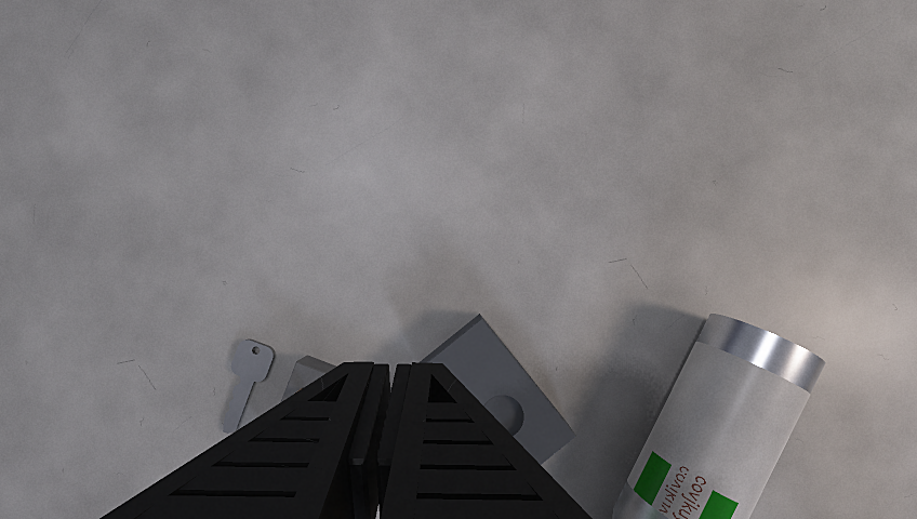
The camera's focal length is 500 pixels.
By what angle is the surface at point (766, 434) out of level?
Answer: Approximately 9°.
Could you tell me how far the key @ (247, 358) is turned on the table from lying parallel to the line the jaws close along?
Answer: Approximately 70°.
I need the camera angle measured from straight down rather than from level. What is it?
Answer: Approximately 1°.
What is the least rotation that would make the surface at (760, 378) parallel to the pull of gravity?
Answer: Approximately 71°.
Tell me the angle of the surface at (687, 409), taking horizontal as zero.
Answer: Approximately 67°.
